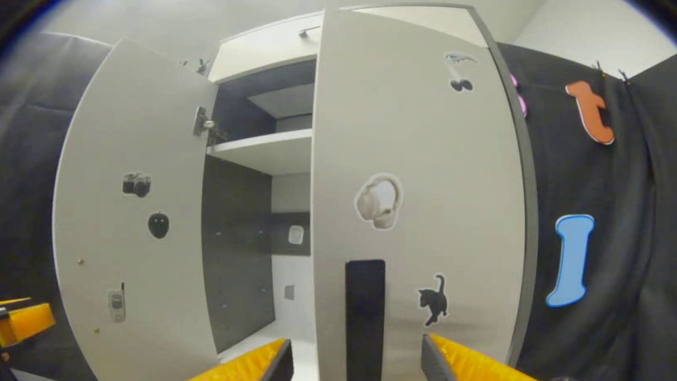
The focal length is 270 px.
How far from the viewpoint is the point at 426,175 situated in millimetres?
258

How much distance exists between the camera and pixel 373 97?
0.256 m

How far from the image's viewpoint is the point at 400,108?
262 millimetres

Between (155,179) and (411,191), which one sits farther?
(155,179)

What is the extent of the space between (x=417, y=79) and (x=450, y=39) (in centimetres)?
13.6

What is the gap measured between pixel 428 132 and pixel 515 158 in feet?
0.451

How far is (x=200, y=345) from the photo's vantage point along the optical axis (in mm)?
339

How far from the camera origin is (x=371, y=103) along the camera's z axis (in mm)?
254

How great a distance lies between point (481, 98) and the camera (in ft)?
0.968

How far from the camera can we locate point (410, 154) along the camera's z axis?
25.6cm

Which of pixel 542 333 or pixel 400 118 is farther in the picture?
pixel 542 333

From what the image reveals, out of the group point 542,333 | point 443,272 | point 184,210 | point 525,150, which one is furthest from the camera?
point 542,333

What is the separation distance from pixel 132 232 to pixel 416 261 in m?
0.359

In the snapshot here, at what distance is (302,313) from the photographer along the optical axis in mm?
581

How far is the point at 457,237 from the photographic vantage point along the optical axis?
0.839ft

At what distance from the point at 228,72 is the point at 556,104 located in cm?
90.6

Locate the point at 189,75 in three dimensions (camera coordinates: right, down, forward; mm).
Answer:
(-263, -243, 380)

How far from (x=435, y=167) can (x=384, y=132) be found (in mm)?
67

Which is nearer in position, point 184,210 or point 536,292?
point 184,210

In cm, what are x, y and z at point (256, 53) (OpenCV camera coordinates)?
(-16.1, -31.3, 44.4)

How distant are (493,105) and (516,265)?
24.1 centimetres

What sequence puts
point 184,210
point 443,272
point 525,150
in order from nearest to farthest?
point 443,272
point 525,150
point 184,210

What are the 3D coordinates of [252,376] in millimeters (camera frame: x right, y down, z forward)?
(-43, 96, 90)
